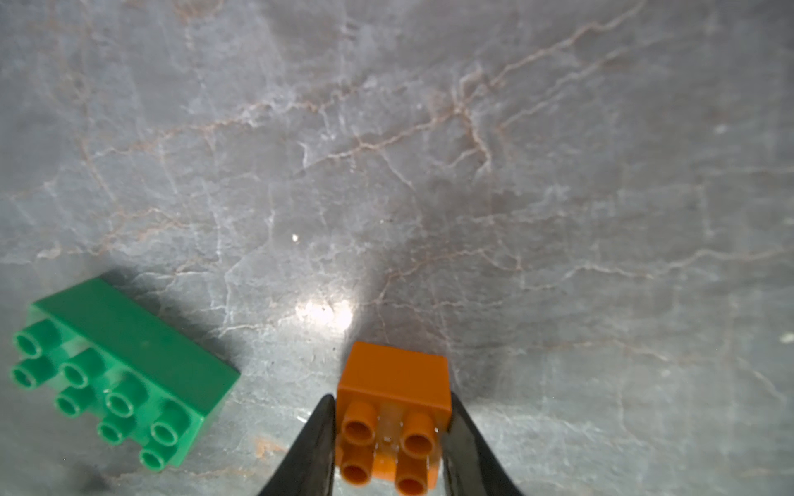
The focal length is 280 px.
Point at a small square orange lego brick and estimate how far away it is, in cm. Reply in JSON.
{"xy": [393, 393], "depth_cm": 7.8}
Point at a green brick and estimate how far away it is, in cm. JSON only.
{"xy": [128, 370], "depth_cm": 9.0}
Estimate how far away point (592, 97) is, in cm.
6.3
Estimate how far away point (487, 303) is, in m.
0.083
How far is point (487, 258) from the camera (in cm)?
7.9
